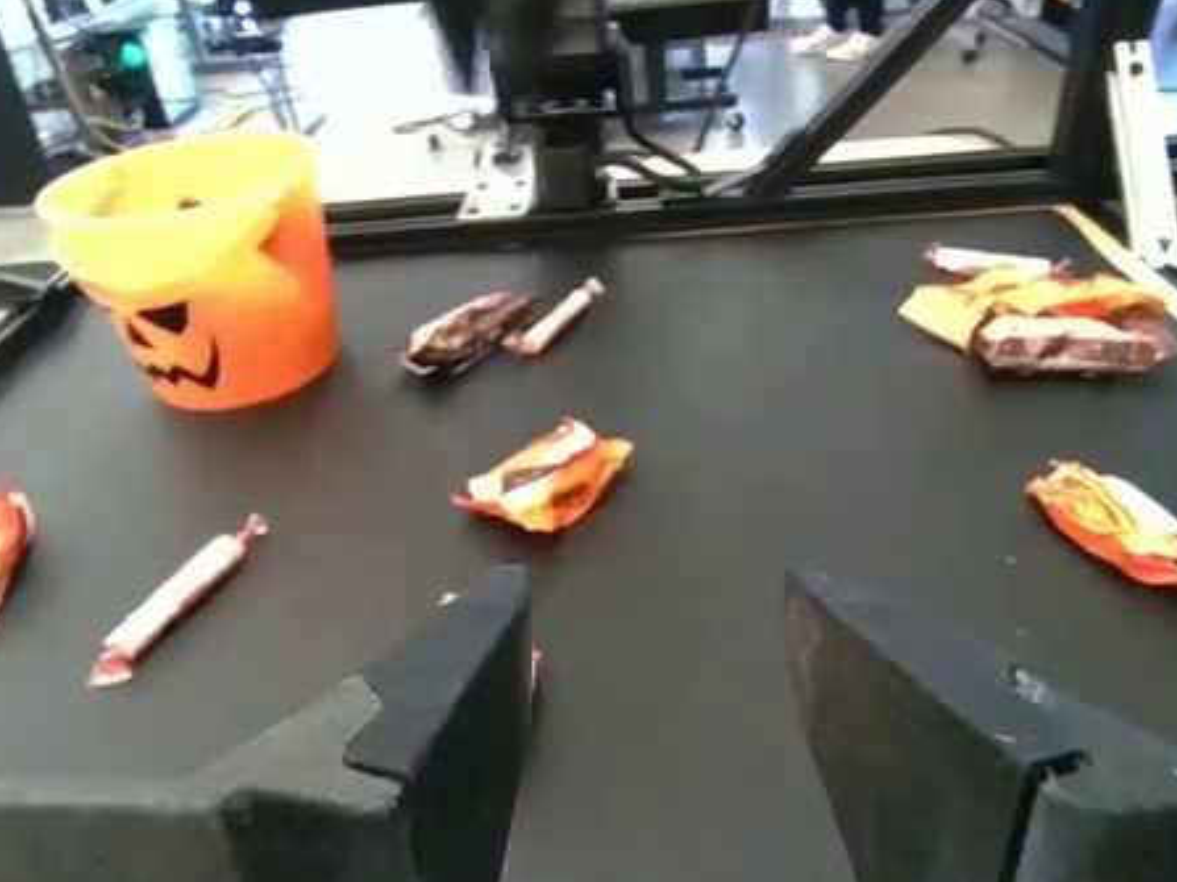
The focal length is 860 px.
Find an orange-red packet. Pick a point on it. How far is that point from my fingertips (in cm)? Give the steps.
Where the fingertips would meet: pixel (659, 617), depth ~ 11.0 cm
Orange-red packet: pixel (541, 488), depth ~ 36.2 cm
Forward = object depth - fingertip depth = 36.2 - 11.0 = 25.2 cm
Right of the fingertips ~ -2.7 cm
Down from the fingertips ~ -1.1 cm
Total distance = sqrt(forward**2 + right**2 + down**2) = sqrt(25.2**2 + (-2.7)**2 + (-1.1)**2) = 25.4 cm
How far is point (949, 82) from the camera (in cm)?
348.3
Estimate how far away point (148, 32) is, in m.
4.469
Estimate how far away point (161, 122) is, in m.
4.460
